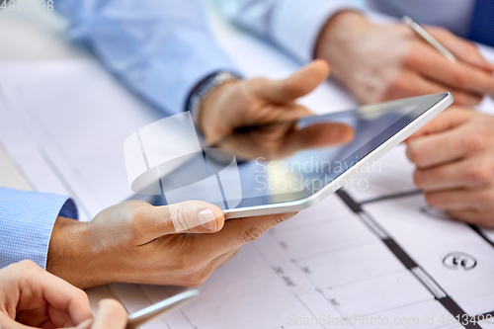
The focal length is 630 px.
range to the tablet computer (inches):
18.9
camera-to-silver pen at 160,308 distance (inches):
16.2
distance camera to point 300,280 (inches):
18.7
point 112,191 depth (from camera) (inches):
22.2
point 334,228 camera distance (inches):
20.8
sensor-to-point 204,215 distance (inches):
15.4
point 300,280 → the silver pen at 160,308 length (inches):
4.5
